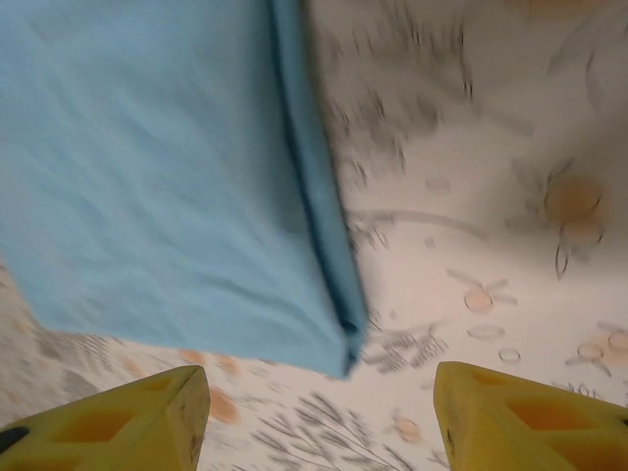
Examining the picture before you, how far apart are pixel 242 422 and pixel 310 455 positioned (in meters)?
0.045

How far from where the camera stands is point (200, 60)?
5.42 inches

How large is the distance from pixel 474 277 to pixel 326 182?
0.058 m

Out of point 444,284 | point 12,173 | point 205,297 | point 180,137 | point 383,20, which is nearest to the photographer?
point 383,20

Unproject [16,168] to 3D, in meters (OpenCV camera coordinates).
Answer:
(-0.173, -0.038, 0.218)

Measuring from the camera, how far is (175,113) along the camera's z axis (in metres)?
0.151

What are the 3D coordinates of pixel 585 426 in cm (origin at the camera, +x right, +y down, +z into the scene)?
(4.5, 3.2, 6.3)

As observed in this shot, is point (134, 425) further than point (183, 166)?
No

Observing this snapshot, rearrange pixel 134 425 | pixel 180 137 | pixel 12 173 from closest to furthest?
pixel 134 425, pixel 180 137, pixel 12 173

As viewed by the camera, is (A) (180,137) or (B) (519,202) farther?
(A) (180,137)

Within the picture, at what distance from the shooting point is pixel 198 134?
14.9cm

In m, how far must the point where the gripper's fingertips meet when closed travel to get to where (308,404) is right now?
0.108

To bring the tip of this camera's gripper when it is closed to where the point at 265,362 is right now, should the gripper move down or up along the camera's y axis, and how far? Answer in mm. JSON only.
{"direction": "down", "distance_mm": 28}

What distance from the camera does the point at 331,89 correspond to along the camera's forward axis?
0.396ft

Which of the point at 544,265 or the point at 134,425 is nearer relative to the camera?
the point at 134,425

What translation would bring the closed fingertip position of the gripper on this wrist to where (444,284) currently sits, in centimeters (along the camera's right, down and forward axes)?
(4.2, -1.9, 3.6)

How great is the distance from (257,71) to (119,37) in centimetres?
6.9

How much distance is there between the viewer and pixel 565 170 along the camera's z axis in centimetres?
10.0

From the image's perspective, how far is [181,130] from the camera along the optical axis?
0.152m

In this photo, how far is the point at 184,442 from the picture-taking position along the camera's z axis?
0.259 ft

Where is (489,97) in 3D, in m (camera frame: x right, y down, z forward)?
(0.046, -0.037, 0.102)

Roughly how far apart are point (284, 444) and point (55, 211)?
0.602 feet

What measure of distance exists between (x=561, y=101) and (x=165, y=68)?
13.4 centimetres

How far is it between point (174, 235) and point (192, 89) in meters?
0.064

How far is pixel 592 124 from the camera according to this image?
94 millimetres

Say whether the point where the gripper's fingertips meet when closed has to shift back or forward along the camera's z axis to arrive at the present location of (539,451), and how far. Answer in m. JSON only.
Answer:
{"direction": "back", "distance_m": 0.038}

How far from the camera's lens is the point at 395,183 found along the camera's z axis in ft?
0.405
